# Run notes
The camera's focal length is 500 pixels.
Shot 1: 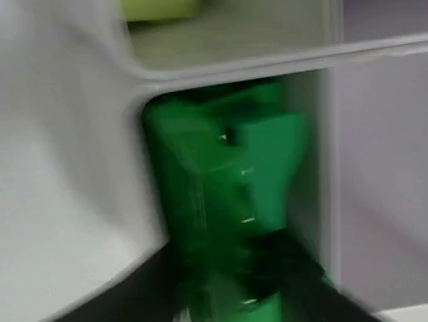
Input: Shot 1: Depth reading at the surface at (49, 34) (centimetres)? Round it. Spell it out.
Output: Eighteen centimetres
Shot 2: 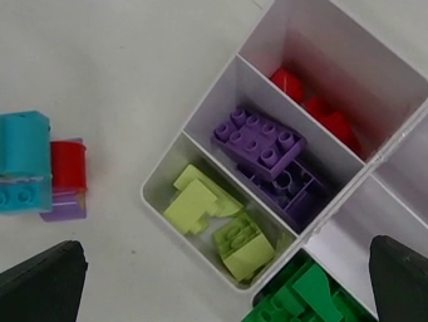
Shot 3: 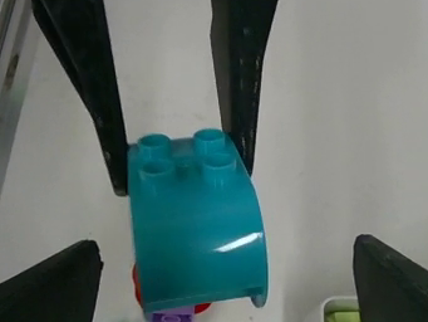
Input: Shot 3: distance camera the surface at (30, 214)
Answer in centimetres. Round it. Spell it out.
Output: Forty-two centimetres
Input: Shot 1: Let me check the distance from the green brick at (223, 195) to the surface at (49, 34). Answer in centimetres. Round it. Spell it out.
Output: Ten centimetres
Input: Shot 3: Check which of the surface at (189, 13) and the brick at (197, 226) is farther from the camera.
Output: The surface at (189, 13)
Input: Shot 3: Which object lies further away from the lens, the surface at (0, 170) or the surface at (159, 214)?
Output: The surface at (0, 170)
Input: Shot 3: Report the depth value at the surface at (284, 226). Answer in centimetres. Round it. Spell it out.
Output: Forty-two centimetres
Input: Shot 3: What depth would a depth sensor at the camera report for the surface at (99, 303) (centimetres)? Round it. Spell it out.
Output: Thirty-nine centimetres
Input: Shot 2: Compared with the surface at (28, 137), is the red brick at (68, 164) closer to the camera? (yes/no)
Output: No
